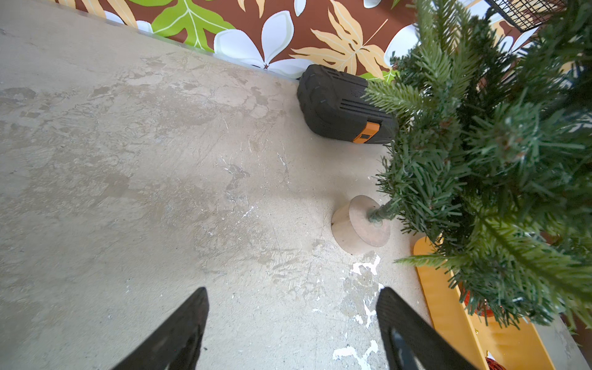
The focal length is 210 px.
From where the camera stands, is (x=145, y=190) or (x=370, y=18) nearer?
(x=145, y=190)

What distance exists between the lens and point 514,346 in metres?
0.340

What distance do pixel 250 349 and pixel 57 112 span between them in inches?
13.42

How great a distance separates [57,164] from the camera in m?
0.223

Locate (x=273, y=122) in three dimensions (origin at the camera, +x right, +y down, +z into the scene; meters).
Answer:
(-0.041, -0.107, 0.391)

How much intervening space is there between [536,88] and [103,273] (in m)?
0.365

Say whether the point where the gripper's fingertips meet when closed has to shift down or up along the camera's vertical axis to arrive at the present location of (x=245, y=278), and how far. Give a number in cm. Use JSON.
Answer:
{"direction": "down", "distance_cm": 5.7}

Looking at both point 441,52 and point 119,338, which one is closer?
point 441,52

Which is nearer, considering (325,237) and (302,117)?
(325,237)

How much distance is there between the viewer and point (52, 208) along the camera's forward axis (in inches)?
8.08

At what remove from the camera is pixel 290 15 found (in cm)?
41.1

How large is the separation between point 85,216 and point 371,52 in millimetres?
594

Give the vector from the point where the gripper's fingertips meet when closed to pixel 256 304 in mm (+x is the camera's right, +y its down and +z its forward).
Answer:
(-45, 82, 145)

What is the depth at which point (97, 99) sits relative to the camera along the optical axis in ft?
0.899

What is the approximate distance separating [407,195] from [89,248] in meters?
0.296

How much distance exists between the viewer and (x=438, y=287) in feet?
1.052

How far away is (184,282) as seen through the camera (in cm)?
22.2

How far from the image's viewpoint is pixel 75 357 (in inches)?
6.65

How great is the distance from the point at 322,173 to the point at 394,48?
0.368 m

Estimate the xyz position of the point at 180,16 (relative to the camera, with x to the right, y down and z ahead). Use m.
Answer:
(-0.210, -0.289, 0.382)

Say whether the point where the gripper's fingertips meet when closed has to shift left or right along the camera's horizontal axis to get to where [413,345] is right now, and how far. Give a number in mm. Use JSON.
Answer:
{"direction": "right", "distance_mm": 40}

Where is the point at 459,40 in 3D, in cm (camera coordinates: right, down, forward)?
(12.4, -10.1, 15.5)

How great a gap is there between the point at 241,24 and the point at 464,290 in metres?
0.512

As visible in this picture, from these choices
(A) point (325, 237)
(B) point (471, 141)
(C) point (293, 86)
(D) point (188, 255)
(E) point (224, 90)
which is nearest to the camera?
(B) point (471, 141)

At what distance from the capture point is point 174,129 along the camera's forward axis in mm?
300

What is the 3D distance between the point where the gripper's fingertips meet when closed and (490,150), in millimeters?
124

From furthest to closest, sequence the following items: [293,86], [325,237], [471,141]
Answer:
1. [293,86]
2. [325,237]
3. [471,141]
